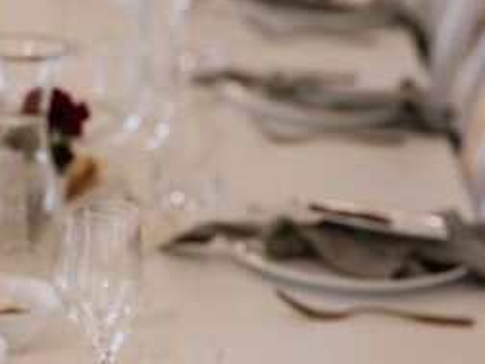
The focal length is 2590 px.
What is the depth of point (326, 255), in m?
2.57
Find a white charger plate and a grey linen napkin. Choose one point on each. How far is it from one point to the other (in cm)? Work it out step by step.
White charger plate: pixel (326, 278), depth ≈ 254.9 cm
Grey linen napkin: pixel (351, 247), depth ≈ 259.4 cm
Gap in the image plane ≈ 4.3 cm
Depth gap = 259.4 - 254.9 = 4.5 cm
Distance = √(gap in the image plane² + depth gap²) = √(4.3² + 4.5²) = 6.2 cm
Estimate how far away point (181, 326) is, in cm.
245.4
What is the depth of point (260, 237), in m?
2.63
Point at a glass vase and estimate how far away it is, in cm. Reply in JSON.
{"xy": [20, 155], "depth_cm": 245.6}
